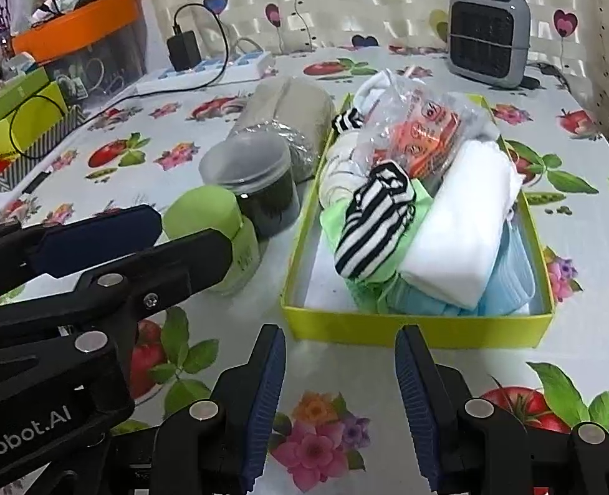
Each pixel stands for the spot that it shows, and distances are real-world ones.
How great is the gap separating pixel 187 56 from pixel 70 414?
656 mm

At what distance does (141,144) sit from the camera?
0.468 meters

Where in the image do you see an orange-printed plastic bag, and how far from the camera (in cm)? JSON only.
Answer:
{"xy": [414, 134], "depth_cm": 24.5}

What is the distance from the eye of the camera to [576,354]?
17.9 cm

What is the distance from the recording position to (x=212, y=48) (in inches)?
26.40

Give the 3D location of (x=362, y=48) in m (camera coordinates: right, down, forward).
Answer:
(0.096, -0.349, 0.603)

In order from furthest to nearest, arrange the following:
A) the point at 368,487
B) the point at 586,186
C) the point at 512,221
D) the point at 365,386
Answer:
the point at 586,186 → the point at 512,221 → the point at 365,386 → the point at 368,487

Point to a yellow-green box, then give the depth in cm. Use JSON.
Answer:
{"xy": [464, 331], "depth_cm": 18.8}

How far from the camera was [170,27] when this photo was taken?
2.197 feet

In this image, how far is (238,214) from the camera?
9.44 inches

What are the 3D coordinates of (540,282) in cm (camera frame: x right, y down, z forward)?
(13.2, 2.1, 18.6)

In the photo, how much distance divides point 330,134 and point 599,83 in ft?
1.659

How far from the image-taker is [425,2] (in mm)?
507

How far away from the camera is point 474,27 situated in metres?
0.403

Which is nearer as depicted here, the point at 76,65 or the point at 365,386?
the point at 365,386

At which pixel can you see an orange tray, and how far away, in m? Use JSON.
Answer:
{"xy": [78, 25], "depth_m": 0.524}

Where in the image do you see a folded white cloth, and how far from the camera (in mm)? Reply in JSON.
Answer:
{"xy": [464, 234], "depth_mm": 197}

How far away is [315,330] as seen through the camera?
0.705ft

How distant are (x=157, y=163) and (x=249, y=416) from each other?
40.1cm

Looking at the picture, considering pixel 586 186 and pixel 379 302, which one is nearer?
pixel 379 302

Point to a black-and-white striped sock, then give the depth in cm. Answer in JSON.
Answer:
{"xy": [377, 221], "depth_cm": 20.8}

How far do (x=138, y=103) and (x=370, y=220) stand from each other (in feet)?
1.871
